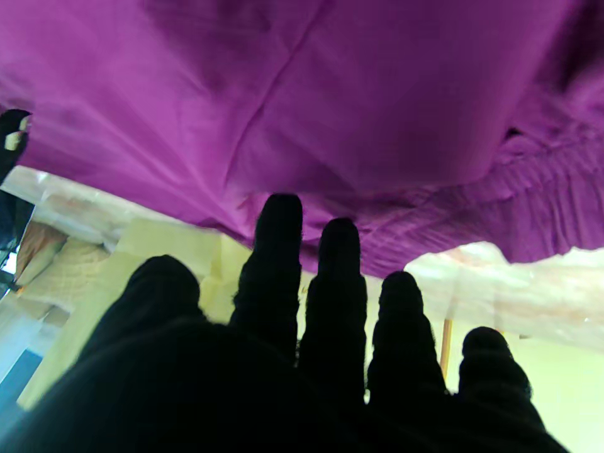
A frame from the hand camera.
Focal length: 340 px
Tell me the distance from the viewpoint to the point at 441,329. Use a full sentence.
The estimated depth of the point at 441,329 from the camera is 48.5cm.
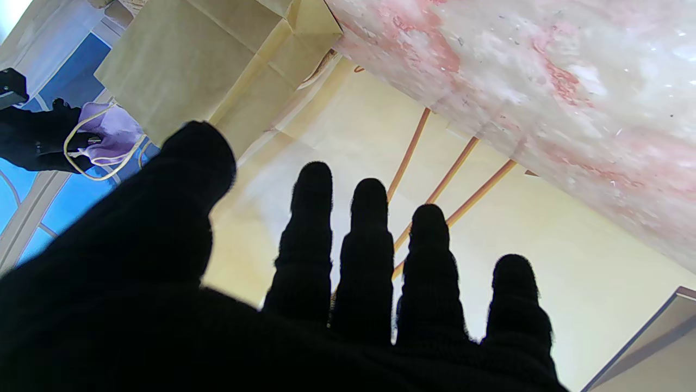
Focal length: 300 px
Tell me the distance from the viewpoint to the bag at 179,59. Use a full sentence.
The estimated depth of the bag at 179,59 from the camera is 37.5cm.
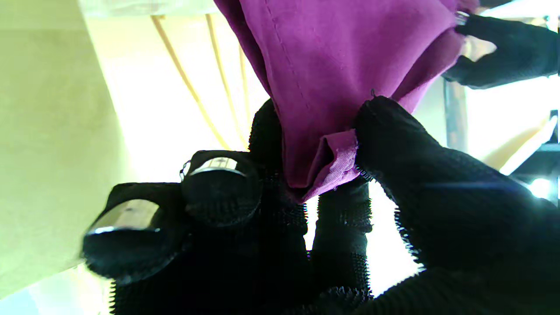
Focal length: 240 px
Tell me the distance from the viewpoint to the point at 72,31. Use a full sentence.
The estimated depth of the point at 72,31 from the camera is 16.9cm.
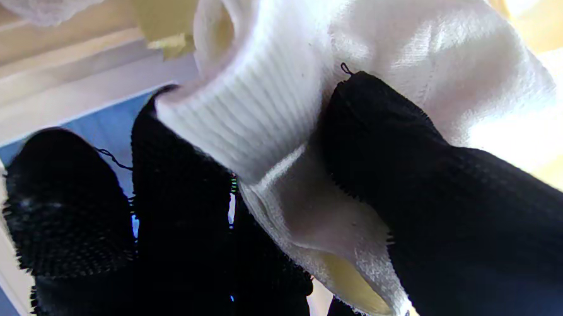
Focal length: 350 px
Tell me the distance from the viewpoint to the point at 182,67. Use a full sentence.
The estimated depth of the point at 182,67 from the camera is 41.9cm.
